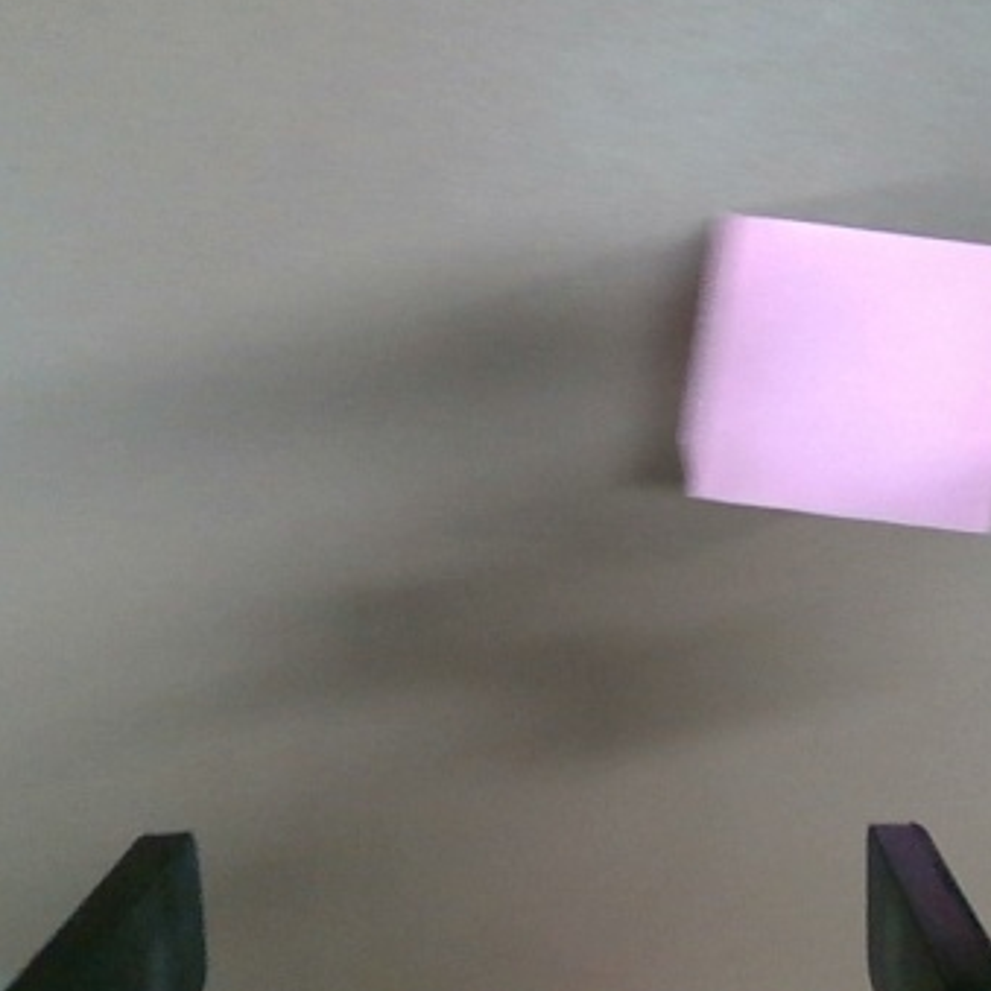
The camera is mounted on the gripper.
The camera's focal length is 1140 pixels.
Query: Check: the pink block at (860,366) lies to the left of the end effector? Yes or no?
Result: No
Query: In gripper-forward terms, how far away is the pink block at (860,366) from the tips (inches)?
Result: Estimated 3.2 in.
